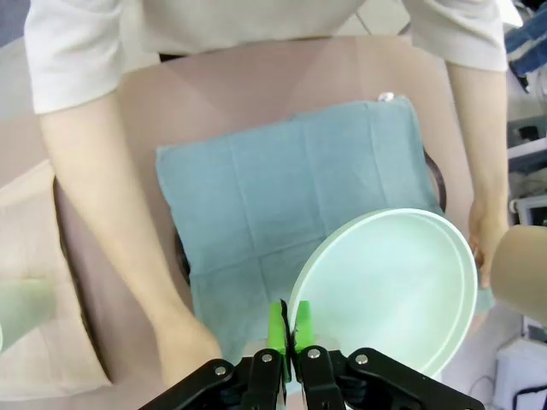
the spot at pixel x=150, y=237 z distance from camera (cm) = 28.4
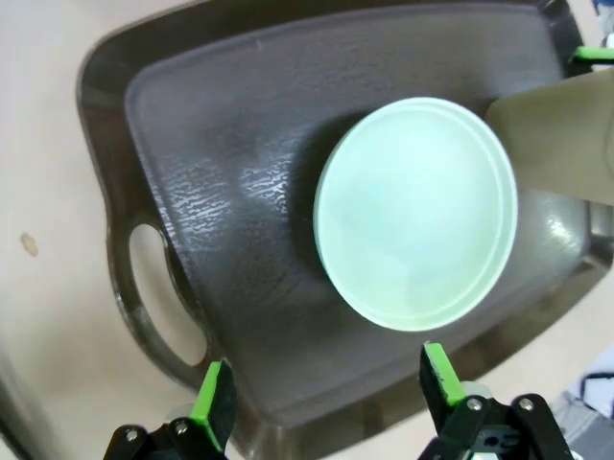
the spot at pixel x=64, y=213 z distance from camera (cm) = 15.5
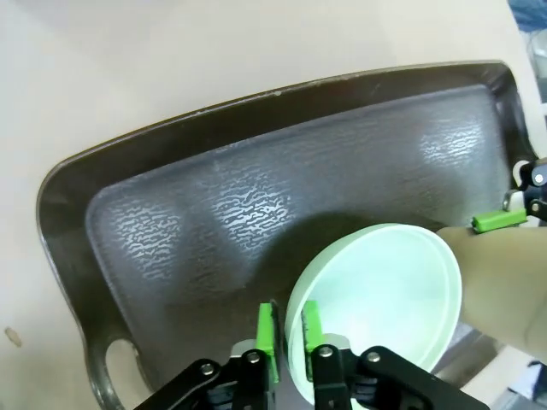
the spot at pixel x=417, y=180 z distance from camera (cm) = 21.7
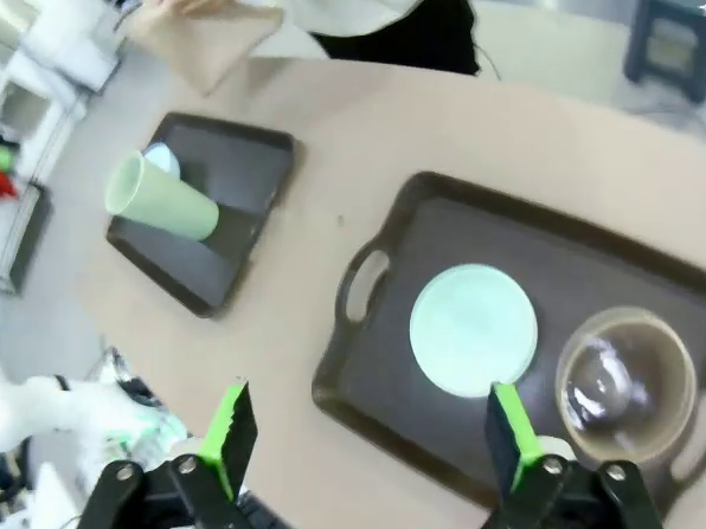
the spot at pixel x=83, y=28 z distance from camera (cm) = 295.8
